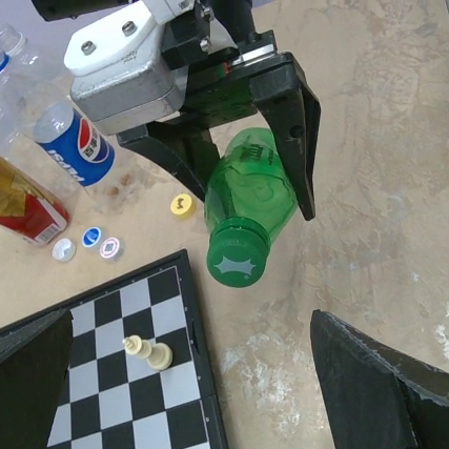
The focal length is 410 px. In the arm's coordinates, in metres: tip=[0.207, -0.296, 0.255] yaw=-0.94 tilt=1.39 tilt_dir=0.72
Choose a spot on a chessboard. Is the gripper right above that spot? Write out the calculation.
Chessboard: at (137, 436)
Where the gripper would land: (326, 418)
Error right in the image ≈ -0.168 m
Error up in the image ≈ -0.006 m
Image right, in the arm's axes = (cos(yaw), sin(yaw)) = (cos(-0.94), sin(-0.94)) = (0.590, -0.808)
Image up, in the arm's axes = (-sin(yaw), cos(yaw)) = (0.808, 0.590)
Move = error right × image right + error up × image up = -0.168 × (0.590, -0.808) + (-0.006) × (0.808, 0.590) = (-0.104, 0.132) m
Goal = tip + move = (0.207, -0.296) + (-0.104, 0.132) = (0.103, -0.164) m
Distance to move = √((-0.104)² + 0.132²) = 0.168 m
Lined up (within 0.02 m)? 0.168 ≥ 0.02, so no
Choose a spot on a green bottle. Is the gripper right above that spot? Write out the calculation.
Green bottle: at (251, 200)
Where the gripper would land: (326, 418)
Error right in the image ≈ 0.010 m, ignoring height (the point only appears left of the landing spot because of the viewpoint)
Error up in the image ≈ 0.088 m
Image right, in the arm's axes = (cos(yaw), sin(yaw)) = (cos(-0.94), sin(-0.94)) = (0.590, -0.808)
Image up, in the arm's axes = (-sin(yaw), cos(yaw)) = (0.808, 0.590)
Move = error right × image right + error up × image up = 0.010 × (0.590, -0.808) + 0.088 × (0.808, 0.590) = (0.077, 0.044) m
Goal = tip + move = (0.207, -0.296) + (0.077, 0.044) = (0.284, -0.252) m
Distance to move = √(0.077² + 0.044²) = 0.089 m
Lined up (within 0.02 m)? 0.089 ≥ 0.02, so no
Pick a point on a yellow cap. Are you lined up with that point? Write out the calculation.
Yellow cap: at (183, 205)
Where the gripper would land: (326, 418)
Error right in the image ≈ -0.129 m
Error up in the image ≈ 0.245 m
Image right, in the arm's axes = (cos(yaw), sin(yaw)) = (cos(-0.94), sin(-0.94)) = (0.590, -0.808)
Image up, in the arm's axes = (-sin(yaw), cos(yaw)) = (0.808, 0.590)
Move = error right × image right + error up × image up = -0.129 × (0.590, -0.808) + 0.245 × (0.808, 0.590) = (0.122, 0.249) m
Goal = tip + move = (0.207, -0.296) + (0.122, 0.249) = (0.329, -0.047) m
Distance to move = √(0.122² + 0.249²) = 0.277 m
Lined up (within 0.02 m)? 0.277 ≥ 0.02, so no
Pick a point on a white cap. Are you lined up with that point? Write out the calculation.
White cap: at (64, 247)
Where the gripper would land: (326, 418)
Error right in the image ≈ -0.307 m
Error up in the image ≈ 0.233 m
Image right, in the arm's axes = (cos(yaw), sin(yaw)) = (cos(-0.94), sin(-0.94)) = (0.590, -0.808)
Image up, in the arm's axes = (-sin(yaw), cos(yaw)) = (0.808, 0.590)
Move = error right × image right + error up × image up = -0.307 × (0.590, -0.808) + 0.233 × (0.808, 0.590) = (0.007, 0.386) m
Goal = tip + move = (0.207, -0.296) + (0.007, 0.386) = (0.214, 0.090) m
Distance to move = √(0.007² + 0.386²) = 0.386 m
Lined up (within 0.02 m)? 0.386 ≥ 0.02, so no
